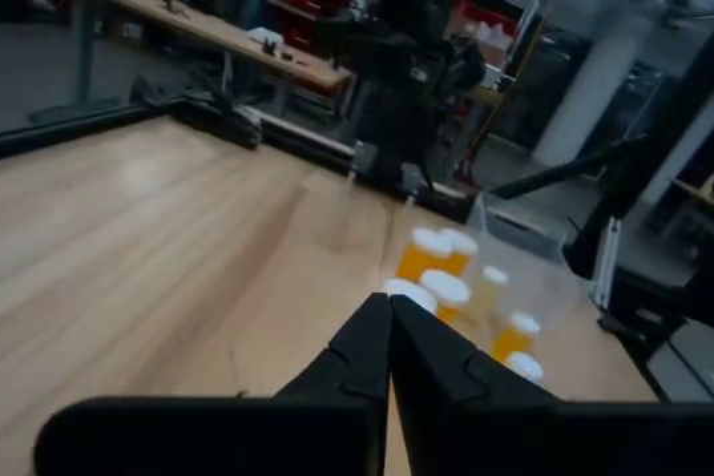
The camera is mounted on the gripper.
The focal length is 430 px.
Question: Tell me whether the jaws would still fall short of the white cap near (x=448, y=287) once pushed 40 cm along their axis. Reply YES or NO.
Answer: NO

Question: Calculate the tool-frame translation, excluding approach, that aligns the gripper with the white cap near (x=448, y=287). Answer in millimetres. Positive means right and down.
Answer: [+71, +110]

